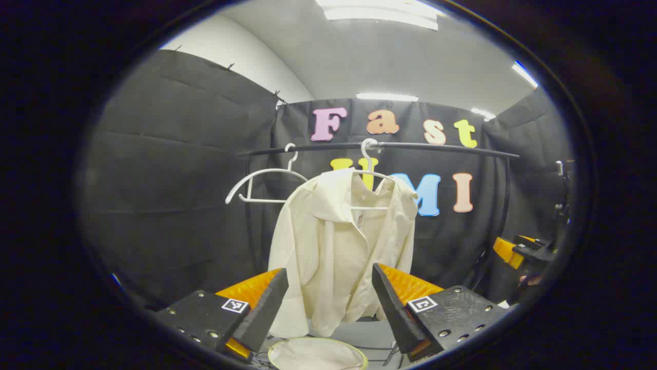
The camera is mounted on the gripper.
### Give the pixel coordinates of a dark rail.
<436, 147>

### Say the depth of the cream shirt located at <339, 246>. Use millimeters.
345

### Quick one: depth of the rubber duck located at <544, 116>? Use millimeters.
No rubber duck visible

